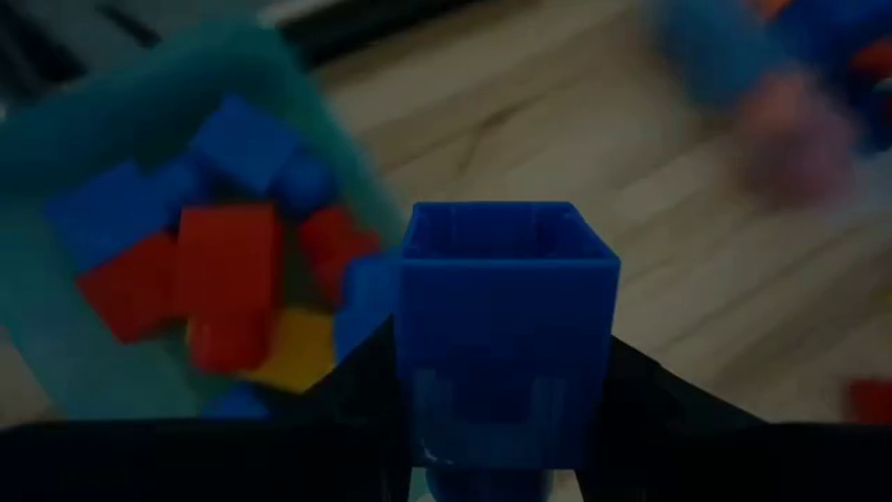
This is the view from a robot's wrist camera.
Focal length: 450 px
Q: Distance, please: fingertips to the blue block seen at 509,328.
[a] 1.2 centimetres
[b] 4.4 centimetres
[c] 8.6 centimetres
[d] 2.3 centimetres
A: b
